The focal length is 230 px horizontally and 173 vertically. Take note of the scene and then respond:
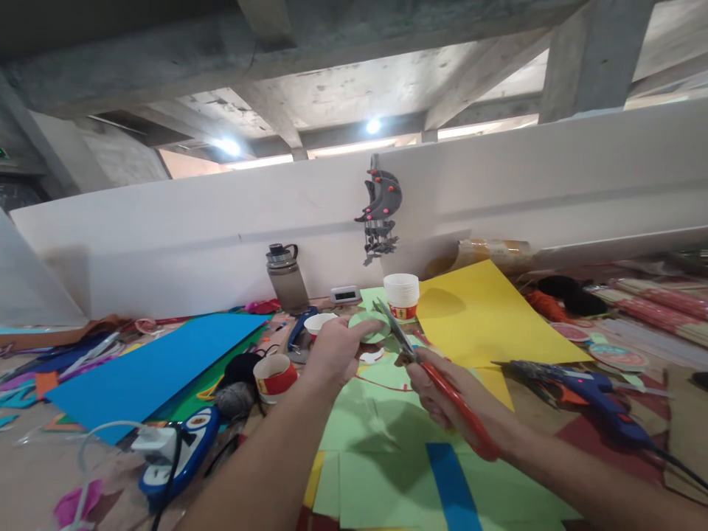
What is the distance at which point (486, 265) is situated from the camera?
0.512 m

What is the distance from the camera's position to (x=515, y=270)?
24.95 inches

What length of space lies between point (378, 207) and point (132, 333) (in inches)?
31.03

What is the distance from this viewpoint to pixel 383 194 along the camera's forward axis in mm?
462

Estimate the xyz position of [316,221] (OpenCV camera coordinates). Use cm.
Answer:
(-10.2, -15.5, 61.5)

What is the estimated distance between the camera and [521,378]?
366 millimetres

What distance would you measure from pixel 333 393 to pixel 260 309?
1.520 feet

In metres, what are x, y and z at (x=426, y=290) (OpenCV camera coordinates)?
(0.168, 0.078, 0.575)

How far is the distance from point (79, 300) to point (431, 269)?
3.477 ft

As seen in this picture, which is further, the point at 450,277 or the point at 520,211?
the point at 520,211

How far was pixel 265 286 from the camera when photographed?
2.133ft

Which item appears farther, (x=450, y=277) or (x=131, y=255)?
(x=131, y=255)

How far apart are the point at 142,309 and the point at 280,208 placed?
0.591 meters

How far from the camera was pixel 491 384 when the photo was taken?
0.362 meters

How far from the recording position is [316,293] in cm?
69.2

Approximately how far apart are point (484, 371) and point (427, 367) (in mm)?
200

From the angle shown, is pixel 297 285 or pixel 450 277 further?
pixel 297 285

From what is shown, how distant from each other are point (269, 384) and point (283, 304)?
32.7cm

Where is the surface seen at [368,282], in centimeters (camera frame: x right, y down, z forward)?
(4.1, 6.7, 69.3)

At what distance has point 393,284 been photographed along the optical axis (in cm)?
49.8

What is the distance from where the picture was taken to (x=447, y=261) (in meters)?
0.669
